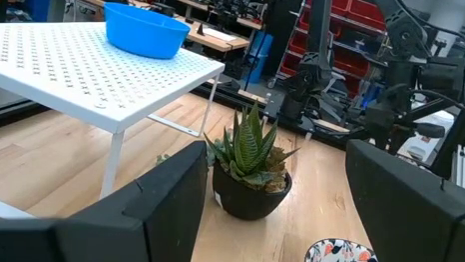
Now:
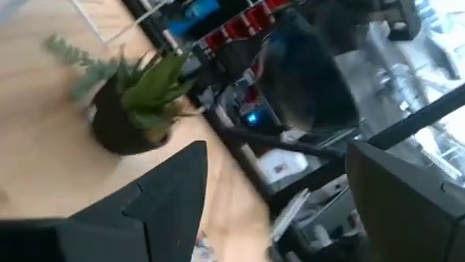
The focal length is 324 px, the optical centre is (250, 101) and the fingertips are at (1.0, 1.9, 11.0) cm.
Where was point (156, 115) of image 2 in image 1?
[263, 170]
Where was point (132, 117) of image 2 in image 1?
[247, 183]
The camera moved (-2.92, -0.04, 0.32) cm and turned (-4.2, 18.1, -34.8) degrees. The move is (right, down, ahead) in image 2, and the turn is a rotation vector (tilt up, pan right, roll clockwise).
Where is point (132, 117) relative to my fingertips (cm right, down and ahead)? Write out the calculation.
Match in image 1: (247, 183)
Lens distortion: small
Corrected for the turn = (247, 183) rotated by (4.2, -18.1, 34.8) degrees = (105, 116)
Shift in x = 105 - 132 = -27 px
Pixels from centre = 105 - 250 = -145 px
Depth = (focal length * move right - pixels from centre * move ahead) / shift = (324 * (-2.92) - (-145) * 0.32) / (-27) = (-946.08 - (-46.4)) / (-27) = -899.68 / (-27) = 33.3 cm
Right of the camera = (x - centre x) * depth / focal length = (132 - 250) * 33.3 / 324 = -12.1 cm
Down from the camera = (y - centre y) * depth / focal length = (117 - 101) * 33.3 / 324 = 1.6 cm
Offset = (right, down, depth) - fingertips = (-12.1, 1.6, 33.3) - (1.0, 1.9, 11.0) = (-13.1, -0.3, 22.3) cm
Would the fingertips close on that exact spot? no
